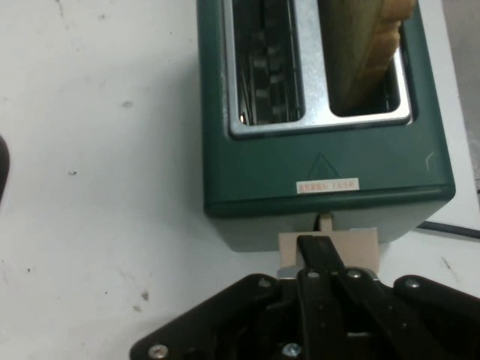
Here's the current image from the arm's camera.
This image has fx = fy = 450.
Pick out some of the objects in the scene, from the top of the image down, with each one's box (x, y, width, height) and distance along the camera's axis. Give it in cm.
bread slice: [319, 0, 97, 116], 23.8 cm
green toaster: [197, 0, 258, 251], 23.4 cm
black object: [0, 136, 10, 65], 43.2 cm
black object: [417, 221, 63, 18], 37.7 cm

